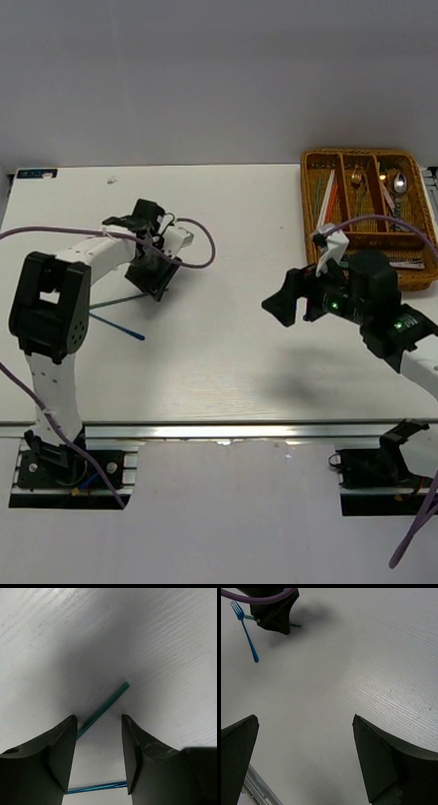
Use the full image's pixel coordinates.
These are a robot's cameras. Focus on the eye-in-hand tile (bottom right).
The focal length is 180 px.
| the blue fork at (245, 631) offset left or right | 173 millimetres to the left |
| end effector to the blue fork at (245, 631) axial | 351 millimetres |
